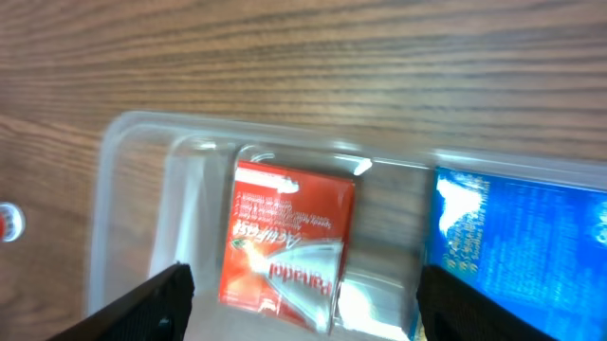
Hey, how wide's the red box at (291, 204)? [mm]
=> 69
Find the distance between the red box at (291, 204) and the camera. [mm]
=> 173
